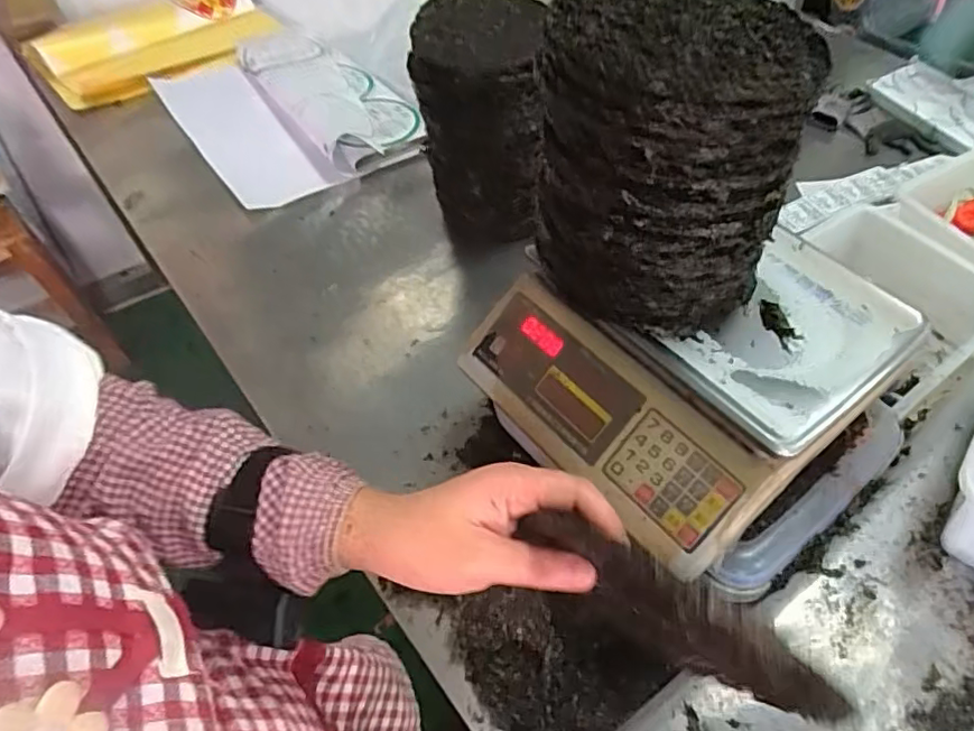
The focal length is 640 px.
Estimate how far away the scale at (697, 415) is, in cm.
63.1
